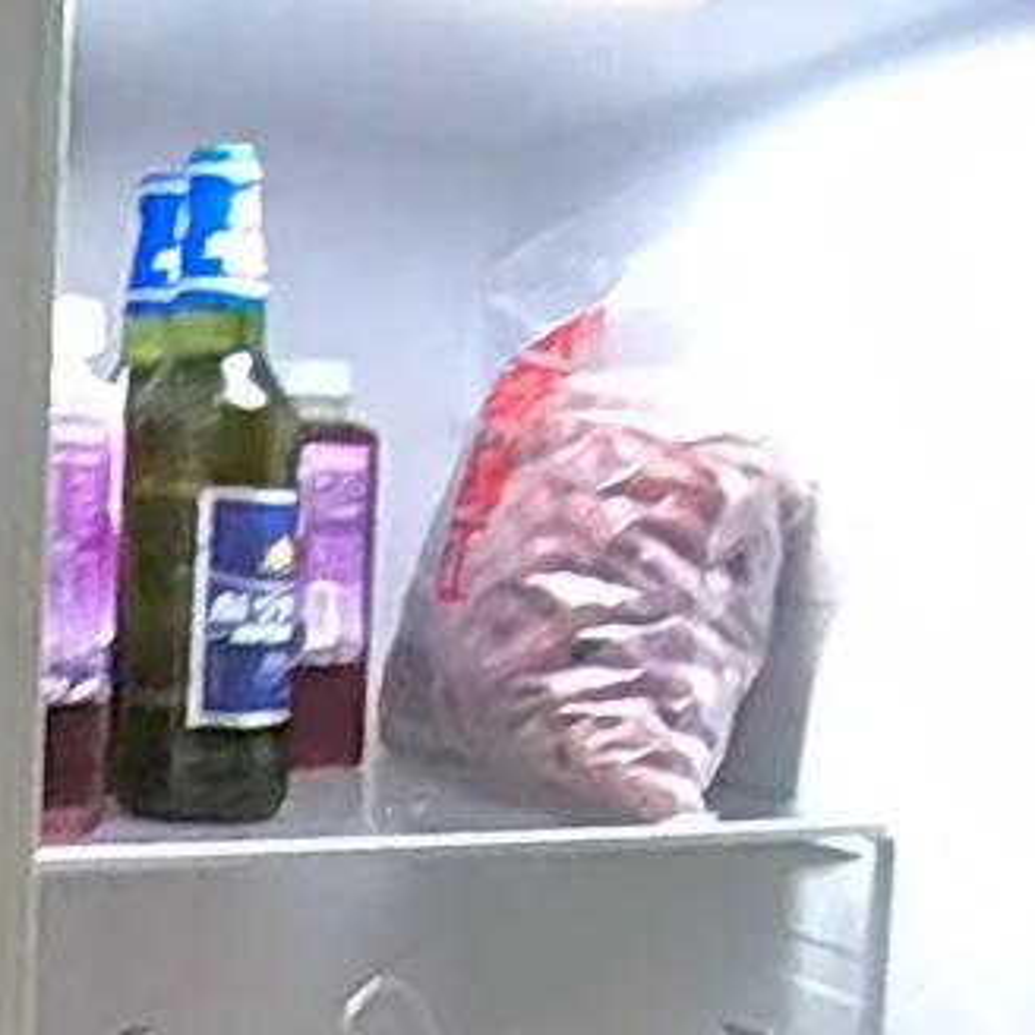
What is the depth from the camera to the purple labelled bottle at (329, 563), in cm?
90.3
